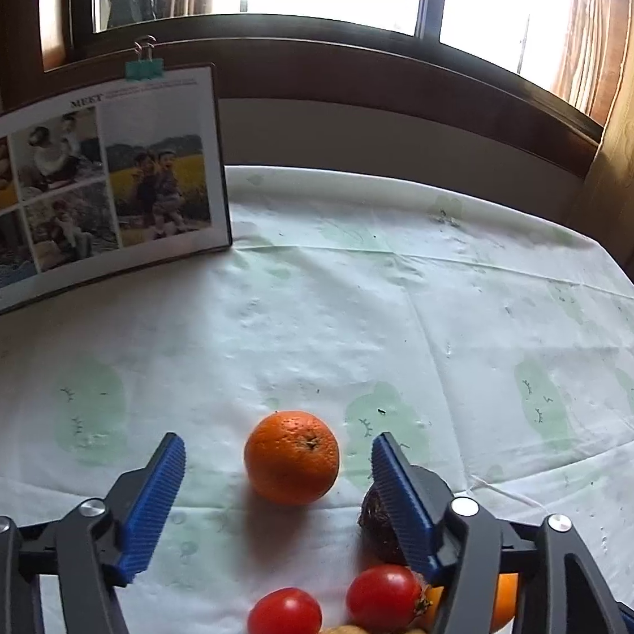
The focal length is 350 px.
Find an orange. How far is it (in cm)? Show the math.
Pixel: (291, 457)
Endpoints: (243, 458), (340, 458)
Size in the image = 340 - 243 = 97 px
Physical size: about 3.8 cm
Depth = focal length * physical size / size in the image = 350 * 3.8 / 97 = 13.7 cm
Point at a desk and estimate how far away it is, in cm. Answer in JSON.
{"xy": [478, 331], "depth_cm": 21.5}
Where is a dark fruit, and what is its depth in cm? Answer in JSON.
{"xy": [379, 523], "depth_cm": 11.9}
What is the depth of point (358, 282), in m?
0.237
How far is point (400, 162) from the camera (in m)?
0.542
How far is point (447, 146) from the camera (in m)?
0.515
